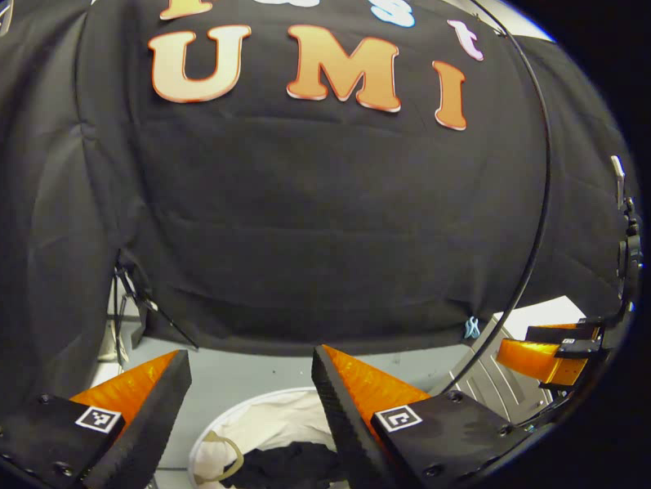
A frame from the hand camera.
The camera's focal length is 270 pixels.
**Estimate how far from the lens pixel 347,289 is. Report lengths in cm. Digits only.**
94.1

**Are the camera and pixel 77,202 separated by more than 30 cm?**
Yep

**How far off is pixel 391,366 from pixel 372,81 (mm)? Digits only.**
1241

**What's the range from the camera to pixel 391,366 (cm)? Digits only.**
106.6

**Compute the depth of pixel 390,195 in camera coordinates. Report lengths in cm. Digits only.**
78.5

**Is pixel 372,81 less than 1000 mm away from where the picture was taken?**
Yep

